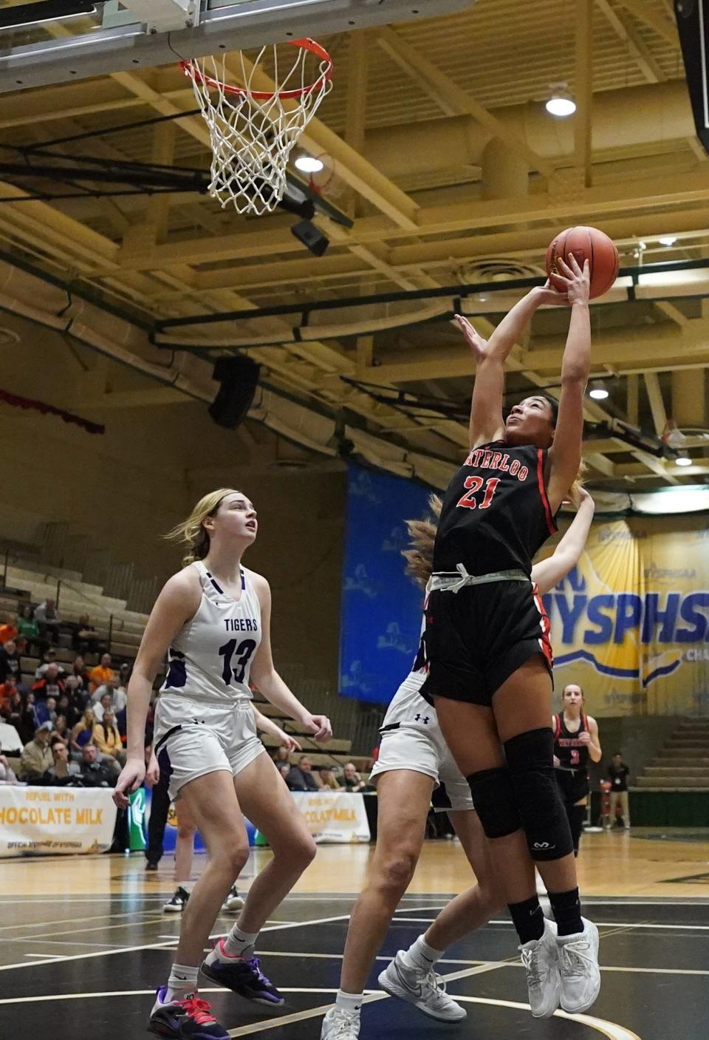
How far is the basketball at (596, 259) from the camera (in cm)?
447.7
